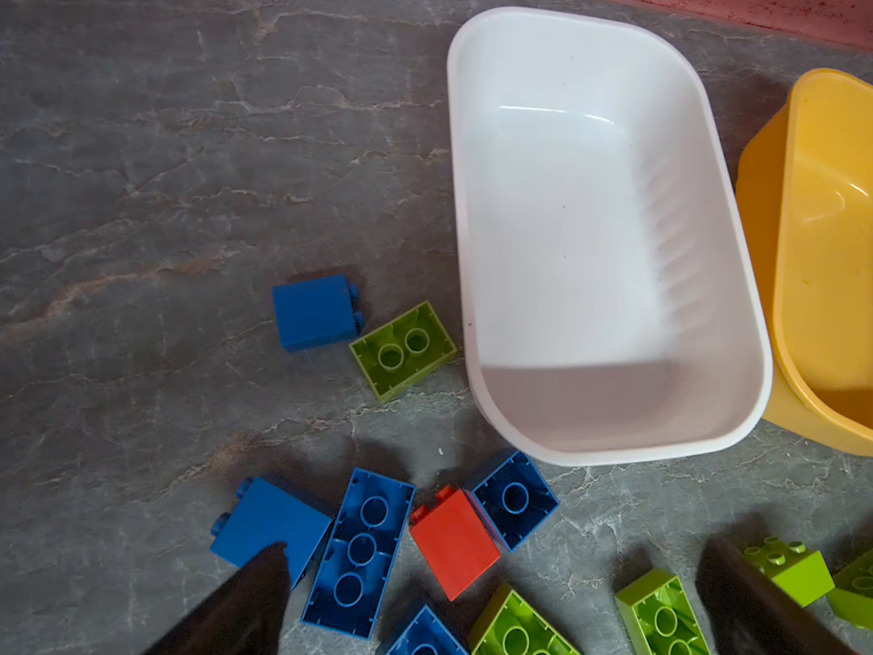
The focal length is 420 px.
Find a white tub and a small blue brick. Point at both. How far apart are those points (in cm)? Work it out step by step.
White tub: at (616, 331), depth ≈ 27.5 cm
Small blue brick: at (271, 516), depth ≈ 18.3 cm
Difference in the image plane ≈ 19.4 cm
Depth difference = 27.5 - 18.3 = 9.2 cm
Total distance = sqrt(difference in the image plane^2 + depth difference^2) = sqrt(19.4^2 + 9.2^2) = 21.5 cm
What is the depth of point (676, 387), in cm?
26.8
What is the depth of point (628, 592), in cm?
22.9
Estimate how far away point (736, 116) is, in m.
0.358
